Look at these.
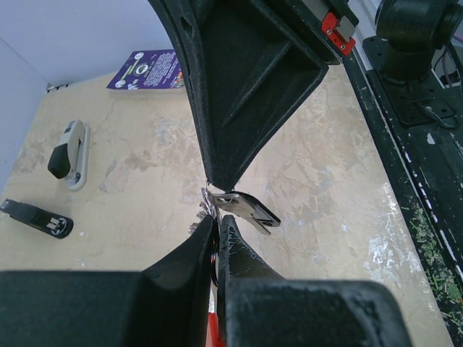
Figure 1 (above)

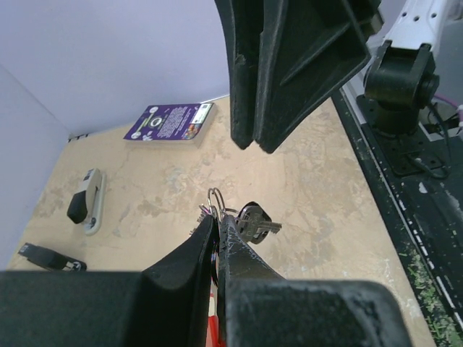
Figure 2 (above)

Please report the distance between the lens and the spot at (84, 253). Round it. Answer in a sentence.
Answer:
The spot at (84, 253) sits about 21 inches away.
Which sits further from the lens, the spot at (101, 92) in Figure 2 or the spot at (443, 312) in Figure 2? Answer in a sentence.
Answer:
The more distant is the spot at (101, 92) in Figure 2.
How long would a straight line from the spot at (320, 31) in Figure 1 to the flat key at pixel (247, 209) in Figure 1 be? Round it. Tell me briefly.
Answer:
~4 inches
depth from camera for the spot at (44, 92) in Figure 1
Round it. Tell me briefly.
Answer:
29 inches, roughly.
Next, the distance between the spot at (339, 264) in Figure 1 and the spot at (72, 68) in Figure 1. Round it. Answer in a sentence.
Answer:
It comes to 31 inches.
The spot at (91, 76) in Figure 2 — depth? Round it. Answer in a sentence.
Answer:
It's about 27 inches away.
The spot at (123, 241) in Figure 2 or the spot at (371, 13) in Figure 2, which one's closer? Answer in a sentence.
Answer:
It looks like the spot at (371, 13) in Figure 2 is nearer.
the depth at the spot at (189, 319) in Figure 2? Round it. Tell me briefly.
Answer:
Roughly 2 inches.
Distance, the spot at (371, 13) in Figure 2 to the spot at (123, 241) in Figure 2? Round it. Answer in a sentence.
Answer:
It's about 20 inches.
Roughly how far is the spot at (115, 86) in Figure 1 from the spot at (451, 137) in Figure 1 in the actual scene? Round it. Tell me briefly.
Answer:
24 inches
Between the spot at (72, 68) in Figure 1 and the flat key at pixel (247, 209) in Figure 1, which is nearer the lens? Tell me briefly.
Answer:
Should be the flat key at pixel (247, 209) in Figure 1.
